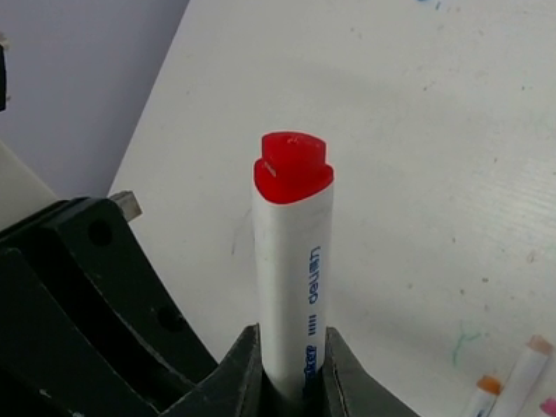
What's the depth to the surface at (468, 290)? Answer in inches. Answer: Approximately 12.6 in
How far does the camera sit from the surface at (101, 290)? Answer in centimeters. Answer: Approximately 15.5 cm
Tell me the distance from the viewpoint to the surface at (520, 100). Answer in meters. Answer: Approximately 0.333 m
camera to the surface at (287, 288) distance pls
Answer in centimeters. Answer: Approximately 9.5 cm
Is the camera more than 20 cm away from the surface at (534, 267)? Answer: Yes
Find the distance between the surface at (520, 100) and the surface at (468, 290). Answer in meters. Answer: Approximately 0.119 m
